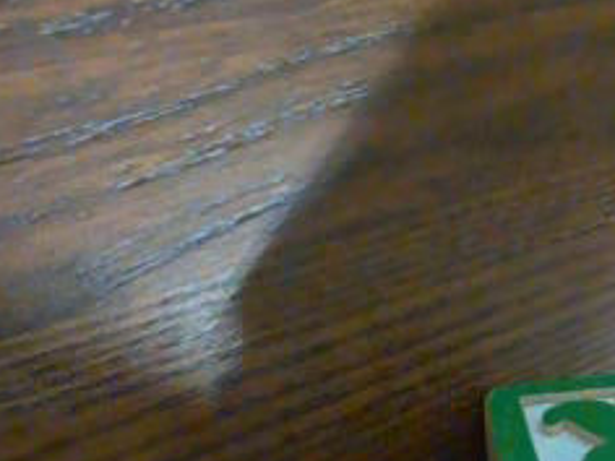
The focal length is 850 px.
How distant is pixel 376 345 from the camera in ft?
0.300

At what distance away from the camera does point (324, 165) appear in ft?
0.279

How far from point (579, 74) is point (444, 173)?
2.3 cm

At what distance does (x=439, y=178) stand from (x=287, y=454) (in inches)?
1.31

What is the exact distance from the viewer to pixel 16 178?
0.073 meters

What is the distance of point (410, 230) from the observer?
0.299 feet

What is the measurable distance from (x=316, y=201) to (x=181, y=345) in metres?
0.019

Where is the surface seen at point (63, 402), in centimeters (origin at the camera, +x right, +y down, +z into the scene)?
(-2.1, 1.5, 7.7)

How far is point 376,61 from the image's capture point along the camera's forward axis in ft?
0.282

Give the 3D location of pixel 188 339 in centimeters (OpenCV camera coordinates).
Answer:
(-1.1, 1.0, 8.1)

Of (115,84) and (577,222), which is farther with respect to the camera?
(577,222)

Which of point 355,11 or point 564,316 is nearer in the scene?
point 355,11

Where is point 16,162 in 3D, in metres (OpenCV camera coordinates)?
(-0.023, -0.005, 0.072)

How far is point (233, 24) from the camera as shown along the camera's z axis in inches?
3.10

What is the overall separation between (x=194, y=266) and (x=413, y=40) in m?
0.032

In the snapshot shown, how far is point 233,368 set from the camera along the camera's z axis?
0.084m

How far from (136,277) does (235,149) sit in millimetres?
15

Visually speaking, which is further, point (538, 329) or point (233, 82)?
point (538, 329)

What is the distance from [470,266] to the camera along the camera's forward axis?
0.096m

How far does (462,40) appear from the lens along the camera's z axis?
9.0cm
